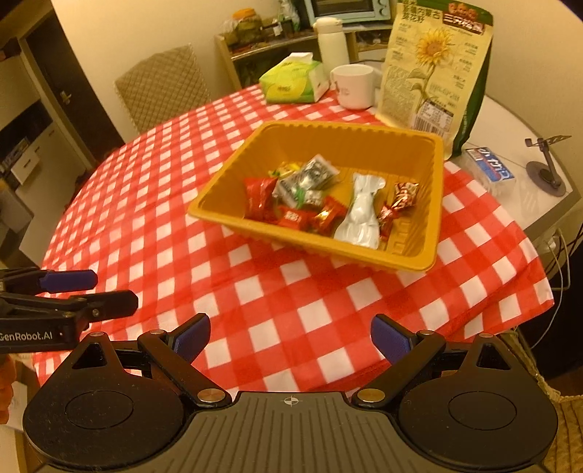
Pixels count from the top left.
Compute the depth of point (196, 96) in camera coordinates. 1.173m
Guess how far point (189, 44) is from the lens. 0.976m
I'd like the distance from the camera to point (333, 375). 0.239m
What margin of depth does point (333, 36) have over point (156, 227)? 0.085m
